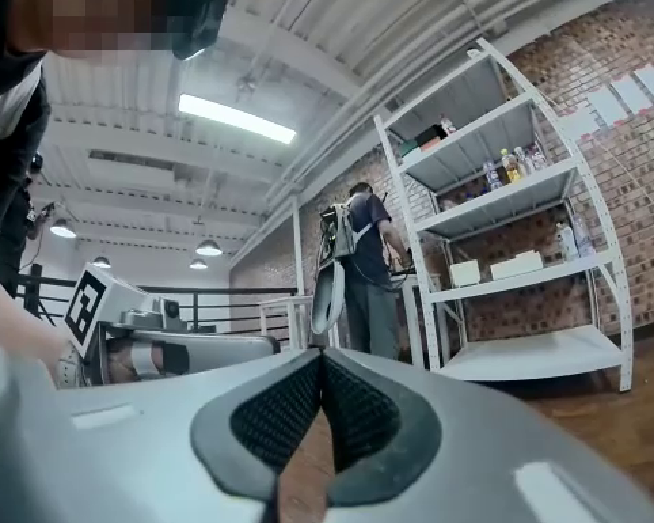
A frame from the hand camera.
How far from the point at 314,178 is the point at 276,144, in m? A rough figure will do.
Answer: 0.8 meters
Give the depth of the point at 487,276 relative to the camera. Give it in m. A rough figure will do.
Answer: 1.2 meters
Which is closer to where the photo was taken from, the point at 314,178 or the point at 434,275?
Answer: the point at 434,275
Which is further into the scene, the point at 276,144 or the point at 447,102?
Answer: the point at 276,144
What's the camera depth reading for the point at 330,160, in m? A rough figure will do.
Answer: 2.6 meters
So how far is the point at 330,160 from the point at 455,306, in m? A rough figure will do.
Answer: 2.3 meters
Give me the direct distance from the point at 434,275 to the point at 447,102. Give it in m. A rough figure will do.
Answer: 1.2 meters
